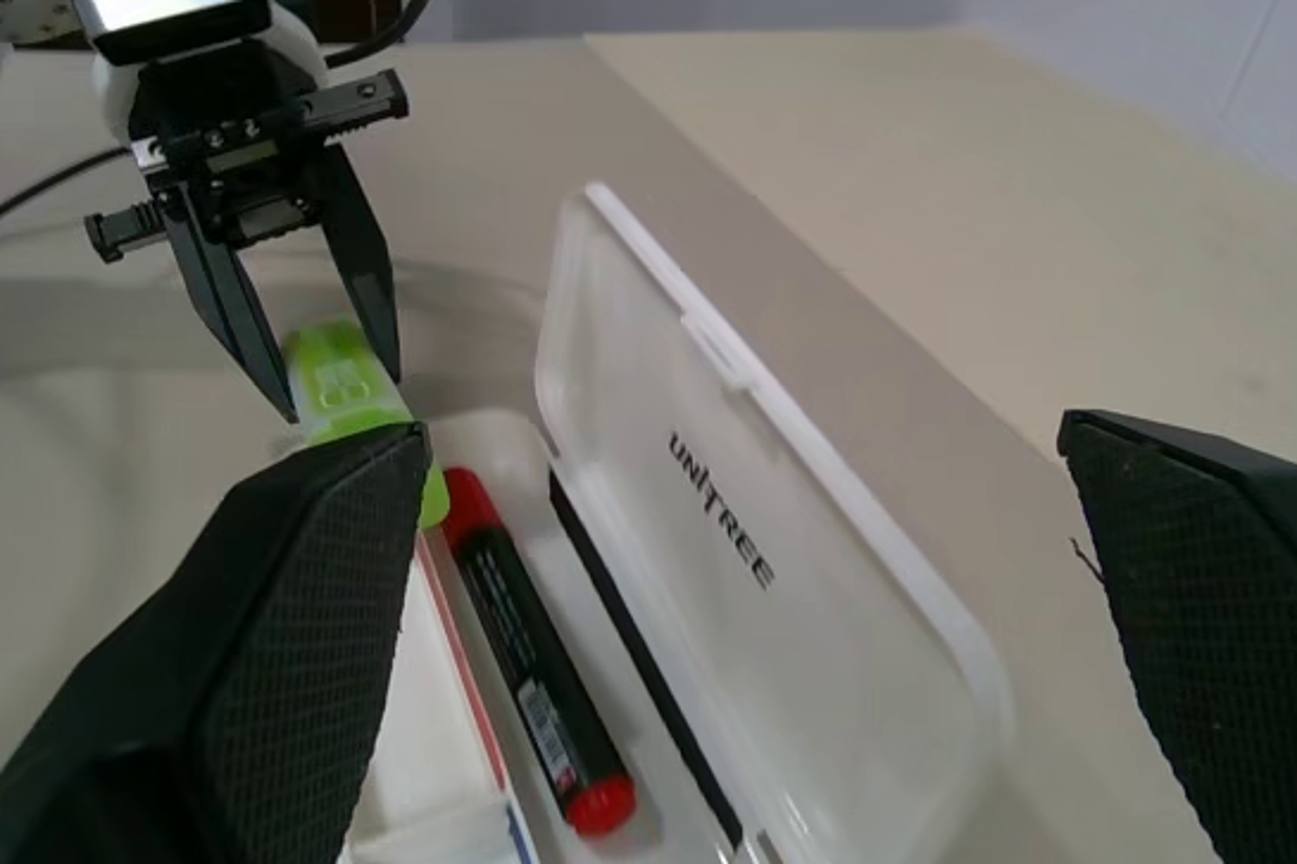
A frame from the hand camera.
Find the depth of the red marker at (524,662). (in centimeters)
Its depth is about 22.3 centimeters.
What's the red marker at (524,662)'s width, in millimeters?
Approximately 15 millimeters.
